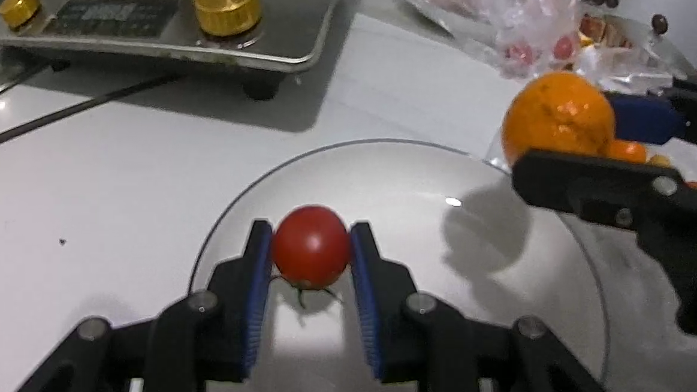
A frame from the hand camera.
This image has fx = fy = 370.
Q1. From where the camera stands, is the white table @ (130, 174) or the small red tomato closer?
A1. The small red tomato

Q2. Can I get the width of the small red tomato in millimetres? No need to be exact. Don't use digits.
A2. Twenty-six millimetres

